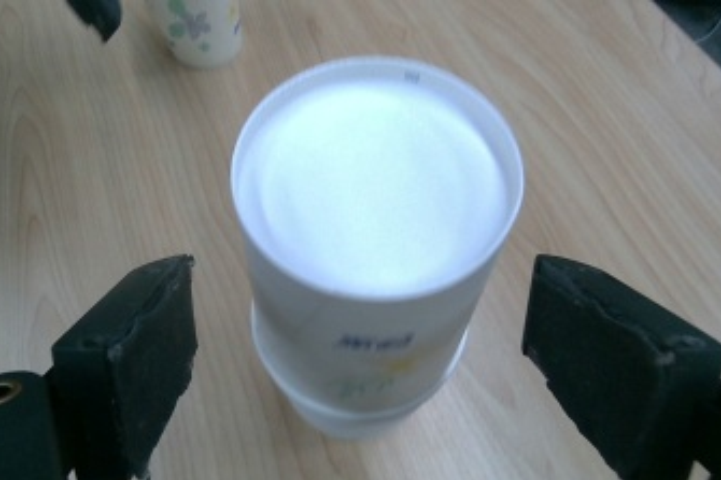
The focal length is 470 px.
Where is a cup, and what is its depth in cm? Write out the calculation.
Position in the image: (196, 22)
Edges: (164, 34), (239, 34)
Size in the image = 239 - 164 = 75 px
Real size ≈ 5.1 cm
Depth = focal length × real size / size in the image = 470 × 5.1 / 75 = 32.0 cm
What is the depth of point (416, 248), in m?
0.090
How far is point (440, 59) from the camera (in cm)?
33.9
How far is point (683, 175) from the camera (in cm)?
29.0
